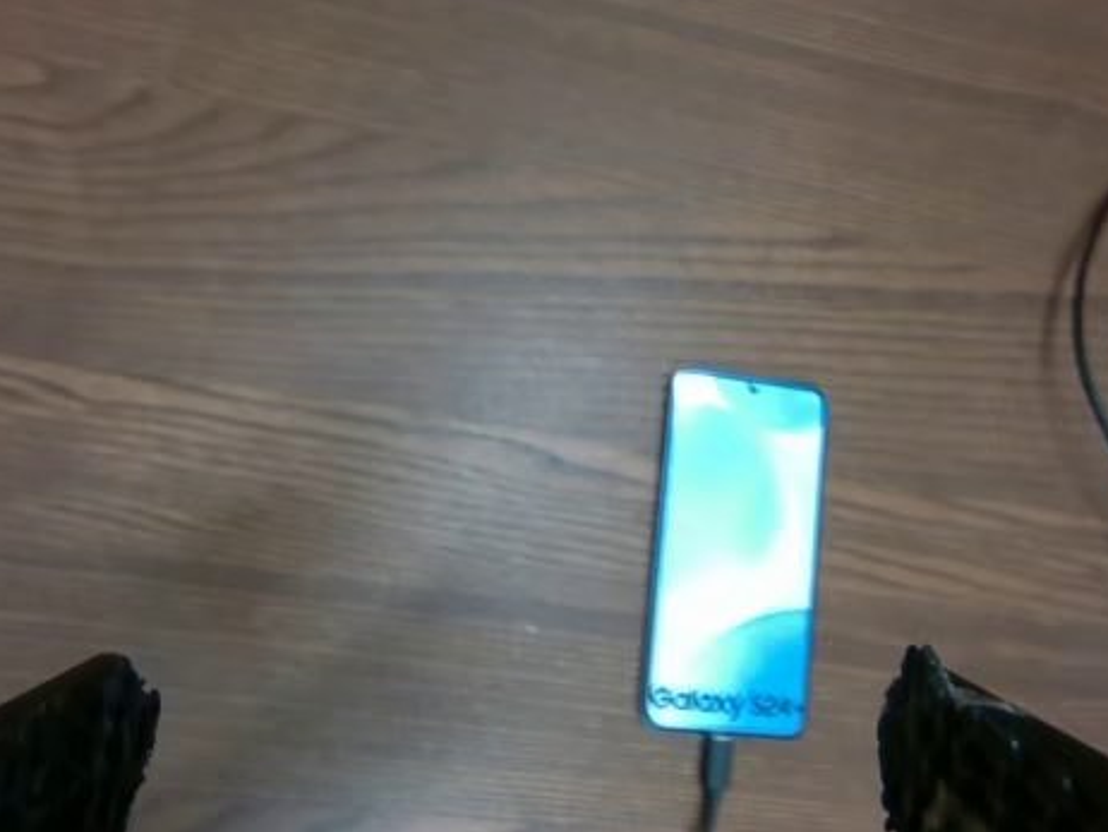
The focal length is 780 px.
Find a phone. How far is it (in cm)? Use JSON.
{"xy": [742, 495], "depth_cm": 34.8}
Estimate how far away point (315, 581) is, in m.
0.319
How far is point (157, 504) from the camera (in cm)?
31.0
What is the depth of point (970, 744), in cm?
8.0
